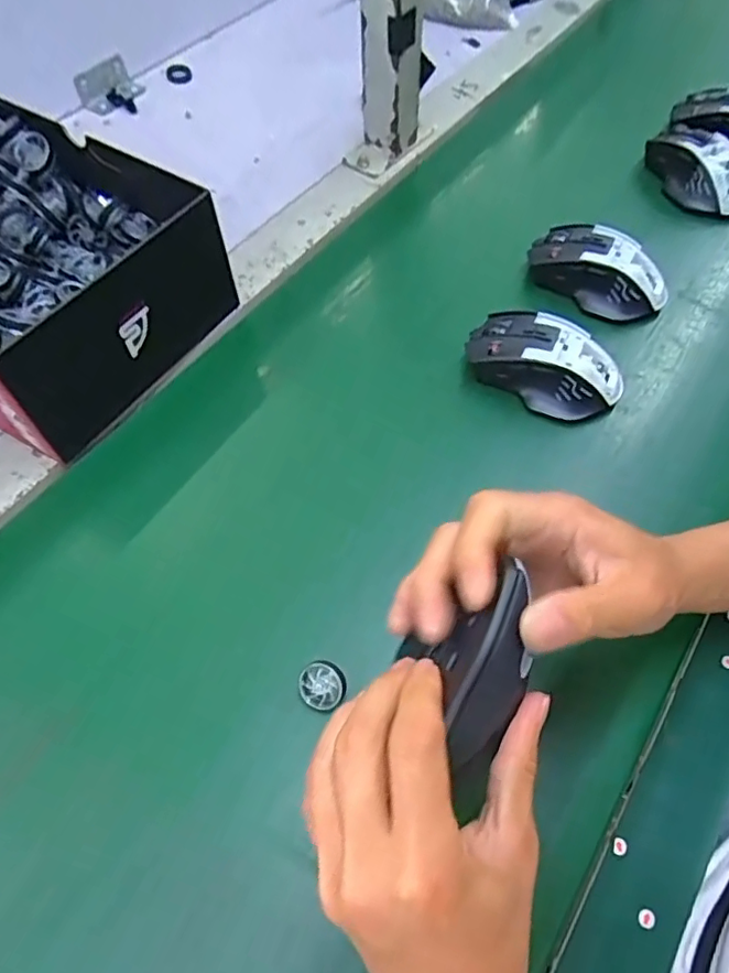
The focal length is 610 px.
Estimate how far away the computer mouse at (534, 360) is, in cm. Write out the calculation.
Opposite edges: (478, 326), (616, 405)
Physical span ≈ 11.6 cm
Apparent span = √((616 − 478)² + (405 − 326)²) = 159 px
Distance from the camera = focal length × physical span ÷ apparent span = 610 × 11.6 ÷ 159 = 44.5 cm
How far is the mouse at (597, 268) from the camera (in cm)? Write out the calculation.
Opposite edges: (536, 239), (660, 311)
Physical span ≈ 11.7 cm
Apparent span = √((660 − 536)² + (311 − 239)²) = 143 px
Distance from the camera = focal length × physical span ÷ apparent span = 610 × 11.7 ÷ 143 = 49.9 cm
